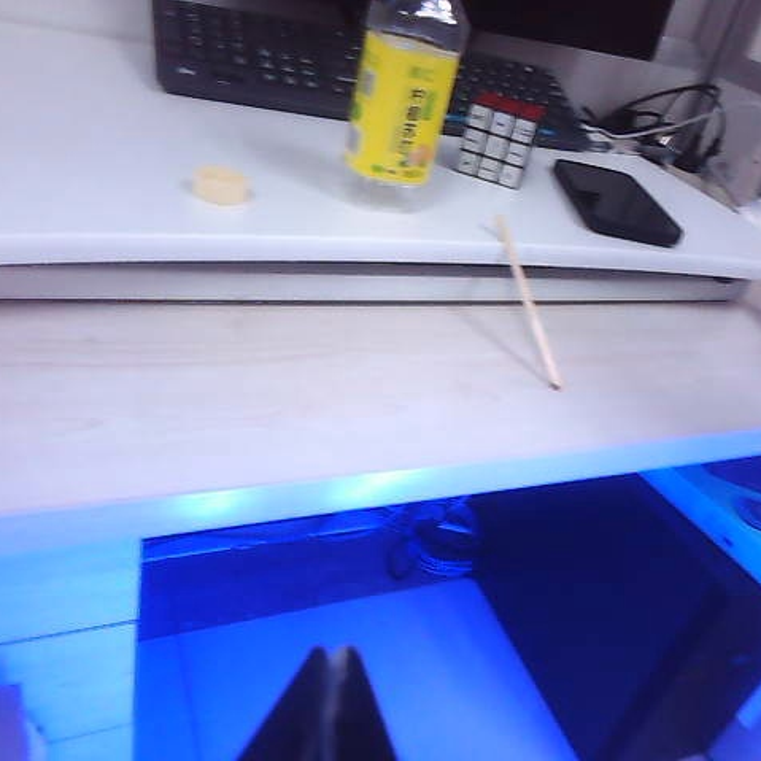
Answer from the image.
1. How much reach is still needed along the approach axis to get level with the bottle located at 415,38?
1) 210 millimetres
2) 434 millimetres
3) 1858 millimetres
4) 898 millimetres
2
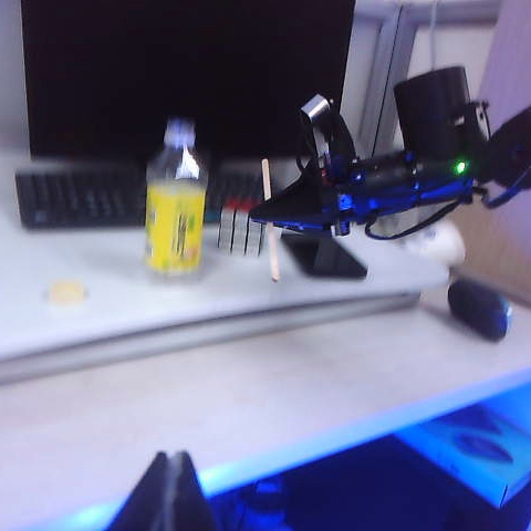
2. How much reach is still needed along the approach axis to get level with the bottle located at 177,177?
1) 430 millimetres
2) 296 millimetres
1
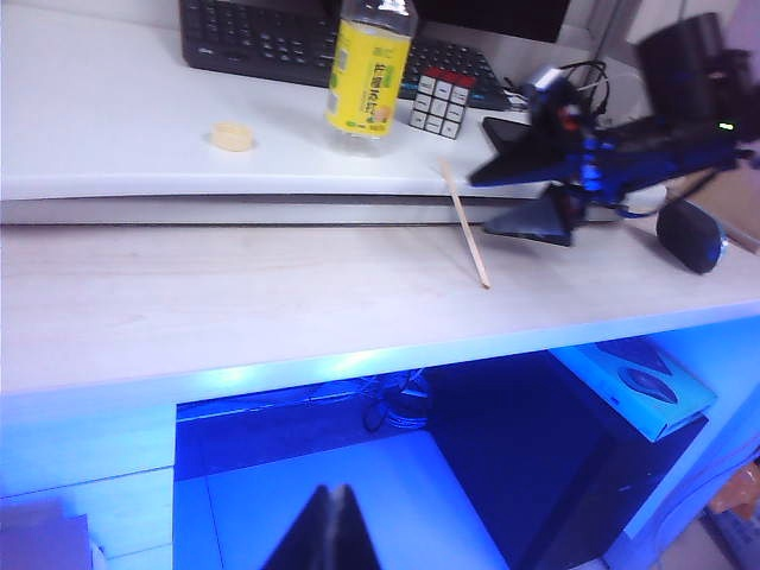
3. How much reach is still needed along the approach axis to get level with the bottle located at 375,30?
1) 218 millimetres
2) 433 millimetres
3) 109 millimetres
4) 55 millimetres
2
